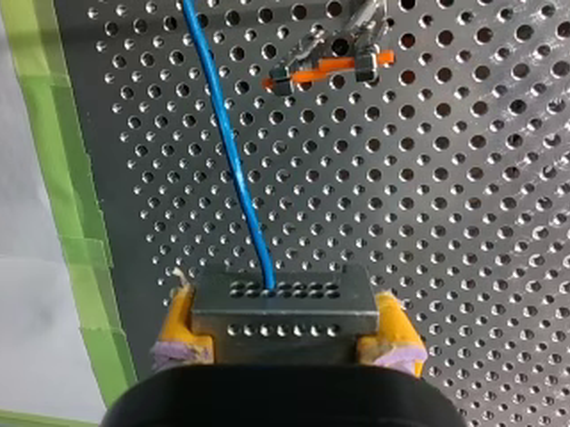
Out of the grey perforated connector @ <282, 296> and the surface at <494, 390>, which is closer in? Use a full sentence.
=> Measured from the camera, the closer of the grey perforated connector @ <282, 296> and the surface at <494, 390> is the grey perforated connector @ <282, 296>.
